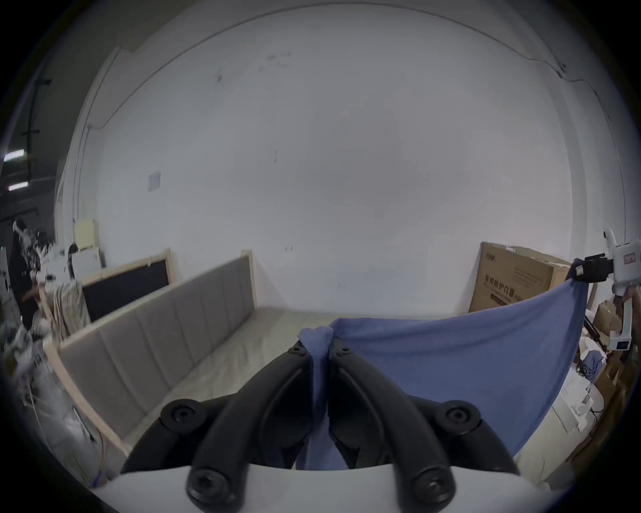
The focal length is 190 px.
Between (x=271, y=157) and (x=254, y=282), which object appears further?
(x=254, y=282)

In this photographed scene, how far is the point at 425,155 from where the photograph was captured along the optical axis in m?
0.90

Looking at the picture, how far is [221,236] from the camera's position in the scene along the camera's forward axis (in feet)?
3.97

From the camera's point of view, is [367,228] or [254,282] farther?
[254,282]

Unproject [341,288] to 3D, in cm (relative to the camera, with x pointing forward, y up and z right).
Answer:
(115.1, -19.1, 12.8)

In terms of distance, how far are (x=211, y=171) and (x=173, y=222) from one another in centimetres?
57.4

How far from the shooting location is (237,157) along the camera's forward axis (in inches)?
42.40

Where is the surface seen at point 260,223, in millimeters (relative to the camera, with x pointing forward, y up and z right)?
(1148, 211, -380)

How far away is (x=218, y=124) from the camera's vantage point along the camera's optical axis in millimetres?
1038

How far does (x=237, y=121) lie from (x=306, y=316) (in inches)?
55.36

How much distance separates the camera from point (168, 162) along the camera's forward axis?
3.799ft

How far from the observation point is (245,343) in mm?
834

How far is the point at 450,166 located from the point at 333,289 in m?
1.06

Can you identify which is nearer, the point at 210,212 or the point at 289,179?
the point at 289,179

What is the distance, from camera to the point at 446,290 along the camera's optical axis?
1.04 meters

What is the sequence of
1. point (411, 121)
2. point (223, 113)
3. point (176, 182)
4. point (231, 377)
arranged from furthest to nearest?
point (176, 182) > point (223, 113) > point (411, 121) > point (231, 377)

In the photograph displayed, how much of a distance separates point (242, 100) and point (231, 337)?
5.088ft

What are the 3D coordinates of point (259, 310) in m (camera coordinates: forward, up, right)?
(1.192, -0.353, -0.408)

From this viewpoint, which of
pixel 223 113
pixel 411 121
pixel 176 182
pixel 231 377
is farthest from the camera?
pixel 176 182

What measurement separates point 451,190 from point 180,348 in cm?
156.9

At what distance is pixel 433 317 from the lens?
1.09 meters

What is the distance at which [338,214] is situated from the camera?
106.4 centimetres

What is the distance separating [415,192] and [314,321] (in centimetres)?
94.5
